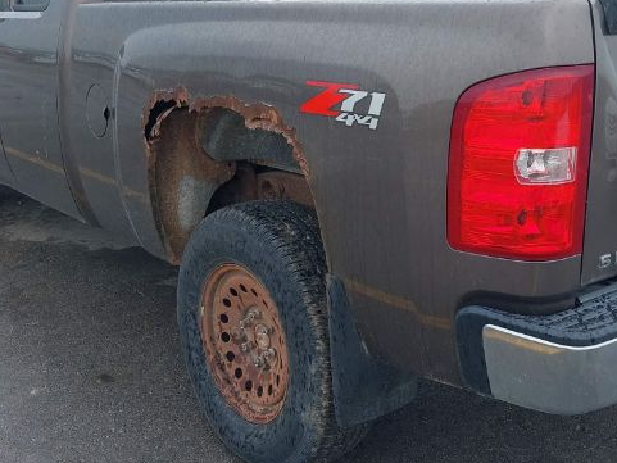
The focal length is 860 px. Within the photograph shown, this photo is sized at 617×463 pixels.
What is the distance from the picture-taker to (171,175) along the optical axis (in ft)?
10.7

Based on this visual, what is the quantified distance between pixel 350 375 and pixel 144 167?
3.87 feet

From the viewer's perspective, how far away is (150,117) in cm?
308

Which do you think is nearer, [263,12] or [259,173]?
[263,12]

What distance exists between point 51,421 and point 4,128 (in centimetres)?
153

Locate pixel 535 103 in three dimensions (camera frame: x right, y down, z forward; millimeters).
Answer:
(506, -285, 1862)

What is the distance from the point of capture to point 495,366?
6.70 ft

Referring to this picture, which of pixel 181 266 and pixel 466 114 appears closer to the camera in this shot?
pixel 466 114

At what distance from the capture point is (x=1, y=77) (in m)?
4.06

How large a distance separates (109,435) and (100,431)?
48mm

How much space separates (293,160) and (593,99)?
1063 mm

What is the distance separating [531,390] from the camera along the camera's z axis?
78.5 inches

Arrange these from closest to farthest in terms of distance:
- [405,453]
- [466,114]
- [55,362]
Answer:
[466,114], [405,453], [55,362]

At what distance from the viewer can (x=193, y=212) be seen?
10.9 feet

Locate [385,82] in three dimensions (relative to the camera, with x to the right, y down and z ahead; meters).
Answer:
(0.19, -0.37, 2.11)

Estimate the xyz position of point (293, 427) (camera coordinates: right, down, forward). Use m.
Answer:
(-0.04, 0.59, 2.64)

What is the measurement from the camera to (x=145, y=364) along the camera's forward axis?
12.3 ft

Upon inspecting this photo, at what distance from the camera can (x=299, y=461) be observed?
2.68 metres

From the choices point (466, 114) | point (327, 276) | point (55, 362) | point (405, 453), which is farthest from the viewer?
point (55, 362)

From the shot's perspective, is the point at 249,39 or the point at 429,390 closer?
the point at 249,39

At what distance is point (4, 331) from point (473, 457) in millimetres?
2272

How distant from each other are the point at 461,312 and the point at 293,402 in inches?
29.5

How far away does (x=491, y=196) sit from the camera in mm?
1957
